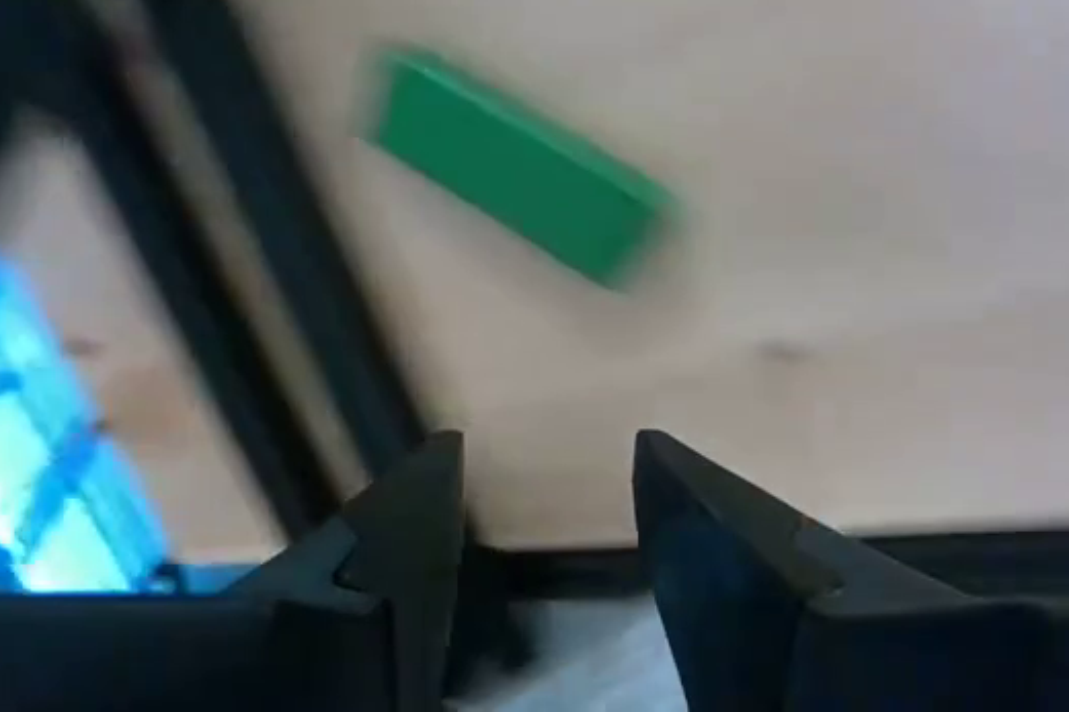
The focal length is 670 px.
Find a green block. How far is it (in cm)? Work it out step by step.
Pixel: (516, 165)
Opposite edges: (388, 86), (643, 243)
Apparent size = sqrt((643 - 388)**2 + (243 - 86)**2) = 299 px
Actual size ~ 7.8 cm
Depth = focal length * actual size / apparent size = 670 * 7.8 / 299 = 17.5 cm
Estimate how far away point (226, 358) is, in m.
0.248
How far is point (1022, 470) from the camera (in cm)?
15.2
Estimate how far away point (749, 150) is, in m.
0.151
